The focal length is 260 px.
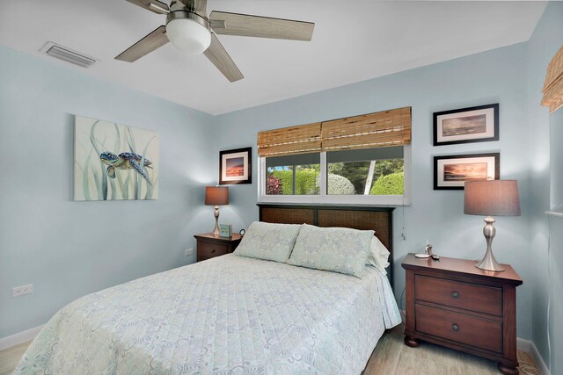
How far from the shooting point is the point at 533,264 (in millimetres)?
2037

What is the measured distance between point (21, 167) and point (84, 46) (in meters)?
1.19

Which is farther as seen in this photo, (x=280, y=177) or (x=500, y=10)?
(x=280, y=177)

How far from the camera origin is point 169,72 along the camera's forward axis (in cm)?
270

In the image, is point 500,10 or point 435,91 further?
point 435,91

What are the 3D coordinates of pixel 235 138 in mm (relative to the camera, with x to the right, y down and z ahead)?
(-681, -726, 3887)

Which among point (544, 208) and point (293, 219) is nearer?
point (544, 208)

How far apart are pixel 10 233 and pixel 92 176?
2.56ft

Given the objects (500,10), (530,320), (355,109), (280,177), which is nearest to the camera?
(500,10)

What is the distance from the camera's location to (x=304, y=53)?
230cm

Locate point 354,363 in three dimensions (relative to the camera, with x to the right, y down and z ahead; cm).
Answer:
(41, 100, 149)

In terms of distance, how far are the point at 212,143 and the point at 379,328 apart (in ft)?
10.8

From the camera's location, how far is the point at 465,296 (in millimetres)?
1970

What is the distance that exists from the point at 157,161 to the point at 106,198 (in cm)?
75

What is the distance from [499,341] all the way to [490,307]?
22 cm

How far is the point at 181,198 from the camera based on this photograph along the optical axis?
12.0 ft

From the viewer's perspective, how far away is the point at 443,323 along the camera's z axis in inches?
80.5

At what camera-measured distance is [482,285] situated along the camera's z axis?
6.28ft

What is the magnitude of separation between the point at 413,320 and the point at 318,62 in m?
2.40

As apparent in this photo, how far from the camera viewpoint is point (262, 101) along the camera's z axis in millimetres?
3514

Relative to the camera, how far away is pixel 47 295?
2465mm

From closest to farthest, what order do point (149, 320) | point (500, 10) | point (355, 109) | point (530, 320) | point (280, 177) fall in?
point (149, 320), point (500, 10), point (530, 320), point (355, 109), point (280, 177)

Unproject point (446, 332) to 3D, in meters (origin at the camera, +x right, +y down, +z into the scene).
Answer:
(1.27, 1.12, 2.03)
